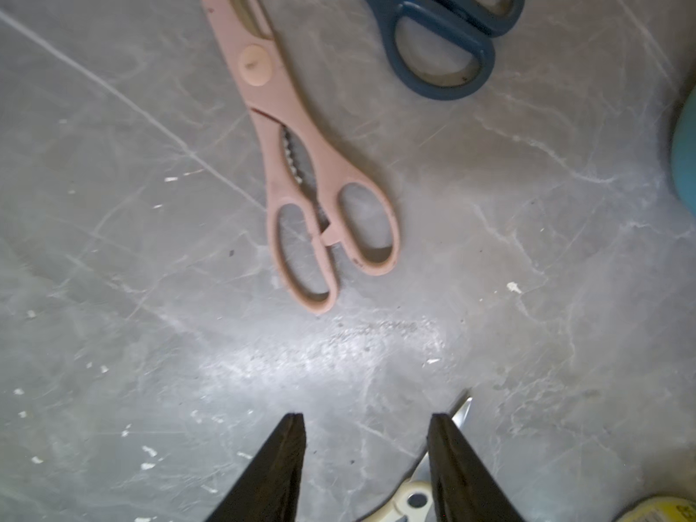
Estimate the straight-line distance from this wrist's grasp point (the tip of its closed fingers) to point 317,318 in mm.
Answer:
103

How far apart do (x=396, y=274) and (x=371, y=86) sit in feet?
0.328

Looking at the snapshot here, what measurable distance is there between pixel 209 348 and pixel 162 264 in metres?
0.060

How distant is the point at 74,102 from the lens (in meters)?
0.164

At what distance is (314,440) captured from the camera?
218 millimetres

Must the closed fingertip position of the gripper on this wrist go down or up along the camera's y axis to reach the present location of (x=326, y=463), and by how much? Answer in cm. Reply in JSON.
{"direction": "down", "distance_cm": 9.3}

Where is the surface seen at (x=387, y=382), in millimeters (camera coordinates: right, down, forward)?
(28, 79, 204)

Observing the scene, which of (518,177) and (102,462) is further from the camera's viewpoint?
(102,462)

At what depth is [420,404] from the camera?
20.7 centimetres

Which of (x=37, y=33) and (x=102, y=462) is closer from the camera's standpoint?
(x=37, y=33)

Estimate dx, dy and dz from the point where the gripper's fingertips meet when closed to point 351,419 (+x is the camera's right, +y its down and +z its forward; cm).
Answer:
(-0.1, 5.6, 11.7)

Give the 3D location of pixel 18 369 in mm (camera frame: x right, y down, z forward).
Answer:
(-229, 70, 211)

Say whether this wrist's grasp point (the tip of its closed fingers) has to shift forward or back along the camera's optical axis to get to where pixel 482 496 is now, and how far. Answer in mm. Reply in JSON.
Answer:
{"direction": "back", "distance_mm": 34}

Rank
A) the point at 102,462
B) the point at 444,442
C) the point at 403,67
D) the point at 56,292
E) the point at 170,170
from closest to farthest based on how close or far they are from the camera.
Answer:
1. the point at 444,442
2. the point at 403,67
3. the point at 170,170
4. the point at 56,292
5. the point at 102,462

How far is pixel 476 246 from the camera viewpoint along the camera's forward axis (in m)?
0.176

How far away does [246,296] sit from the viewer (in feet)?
0.632

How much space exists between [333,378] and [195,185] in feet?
0.475

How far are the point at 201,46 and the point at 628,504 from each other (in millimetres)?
417

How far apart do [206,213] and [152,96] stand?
0.204 ft

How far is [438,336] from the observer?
0.193 meters

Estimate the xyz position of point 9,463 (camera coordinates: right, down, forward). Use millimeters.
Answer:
(-258, 144, 232)

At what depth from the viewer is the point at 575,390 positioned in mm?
200

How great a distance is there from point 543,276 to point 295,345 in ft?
0.543

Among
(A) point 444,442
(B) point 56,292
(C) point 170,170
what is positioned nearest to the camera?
(A) point 444,442

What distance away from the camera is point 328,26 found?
150 millimetres

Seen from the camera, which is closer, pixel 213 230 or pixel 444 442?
pixel 444 442

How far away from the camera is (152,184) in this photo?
0.573 feet
